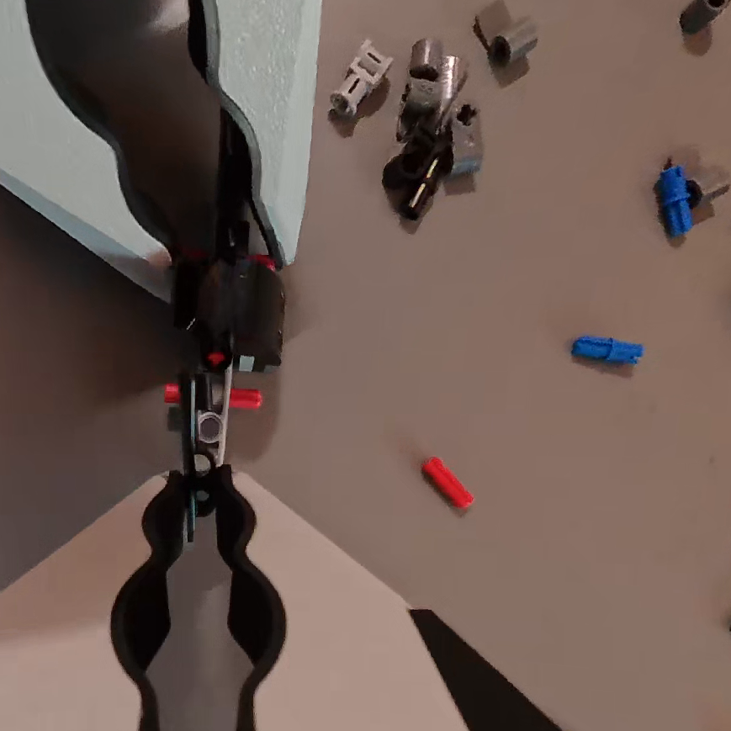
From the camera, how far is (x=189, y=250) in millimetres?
179

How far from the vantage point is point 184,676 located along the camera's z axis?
15.8cm

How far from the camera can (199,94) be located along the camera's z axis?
7.37 inches

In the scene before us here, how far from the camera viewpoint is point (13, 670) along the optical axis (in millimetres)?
69

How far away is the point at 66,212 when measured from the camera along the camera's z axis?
135mm

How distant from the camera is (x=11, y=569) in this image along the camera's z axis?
0.497 feet

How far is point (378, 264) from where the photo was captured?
191 millimetres

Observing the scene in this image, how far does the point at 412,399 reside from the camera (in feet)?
0.614
